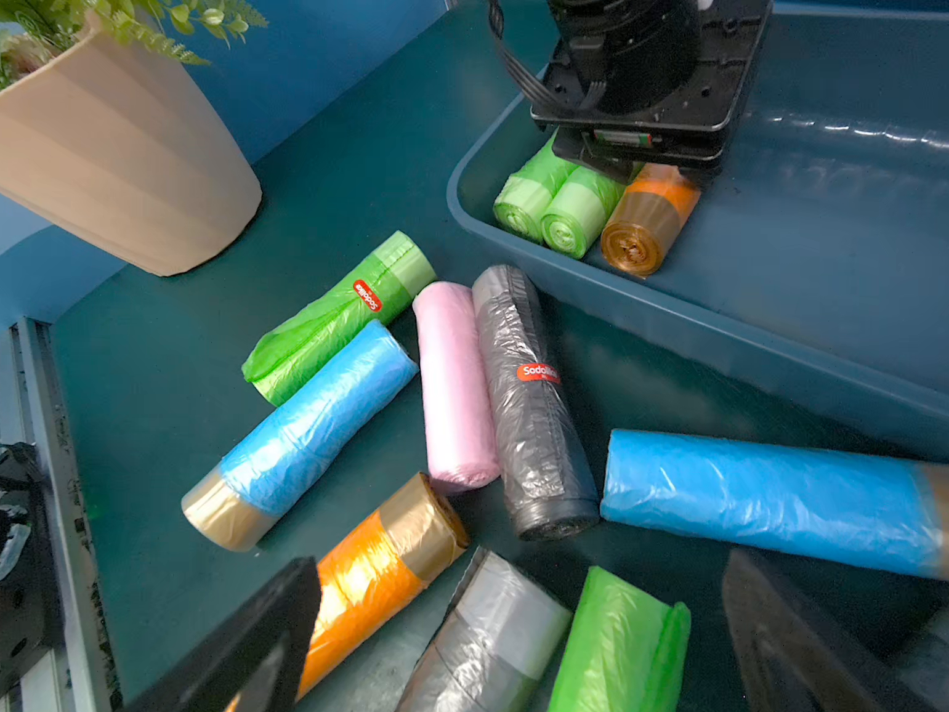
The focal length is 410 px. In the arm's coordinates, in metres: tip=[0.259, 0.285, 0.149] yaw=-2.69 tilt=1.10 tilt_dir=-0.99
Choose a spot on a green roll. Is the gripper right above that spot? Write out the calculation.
Green roll: pixel (617, 652)
Where the gripper would land: (573, 629)
Gap right in the image: about 0.016 m
Gap up in the image: about -0.008 m
Image right, in the arm's axes = (cos(yaw), sin(yaw)) = (cos(-2.69), sin(-2.69)) = (-0.900, -0.436)
Image up, in the arm's axes = (-sin(yaw), cos(yaw)) = (0.436, -0.900)
Move = gap right * image right + gap up * image up = 0.016 * (-0.900, -0.436) + (-0.008) * (0.436, -0.900) = (-0.018, 0.000) m
New position = tip + move = (0.259, 0.285) + (-0.018, 0.000) = (0.241, 0.285) m
Length of the move = sqrt((-0.018)^2 + 0.000^2) = 0.018 m
Lined up (within 0.02 m)? 0.018 < 0.02, so yes
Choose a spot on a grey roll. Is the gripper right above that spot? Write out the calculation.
Grey roll: pixel (488, 652)
Where the gripper would land: (573, 629)
Gap right in the image: about -0.035 m
Gap up in the image: about -0.008 m
Image right, in the arm's axes = (cos(yaw), sin(yaw)) = (cos(-2.69), sin(-2.69)) = (-0.900, -0.436)
Image up, in the arm's axes = (-sin(yaw), cos(yaw)) = (0.436, -0.900)
Move = gap right * image right + gap up * image up = -0.035 * (-0.900, -0.436) + (-0.008) * (0.436, -0.900) = (0.028, 0.022) m
New position = tip + move = (0.259, 0.285) + (0.028, 0.022) = (0.287, 0.307) m
Length of the move = sqrt(0.028^2 + 0.022^2) = 0.036 m
Lined up (within 0.02 m)? 0.036 >= 0.02, so no
